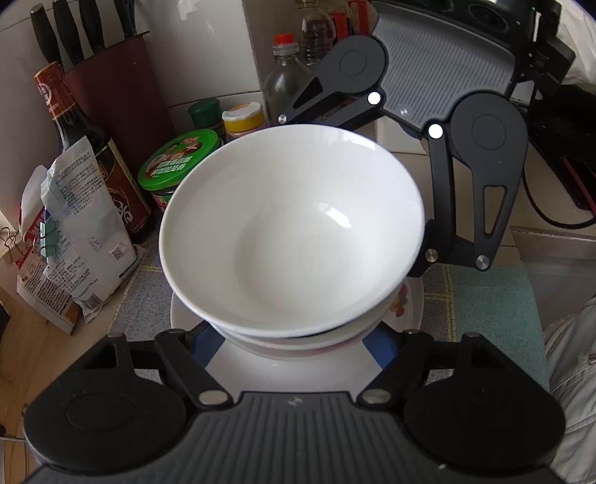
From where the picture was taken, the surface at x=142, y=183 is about 10.0 inches away.
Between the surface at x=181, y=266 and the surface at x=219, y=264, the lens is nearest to the surface at x=181, y=266.
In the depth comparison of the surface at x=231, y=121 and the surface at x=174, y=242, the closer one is the surface at x=174, y=242.
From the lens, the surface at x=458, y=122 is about 4.1 inches away.
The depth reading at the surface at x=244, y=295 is 4.9 inches.
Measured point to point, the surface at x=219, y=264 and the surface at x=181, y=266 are 1.0 inches apart.
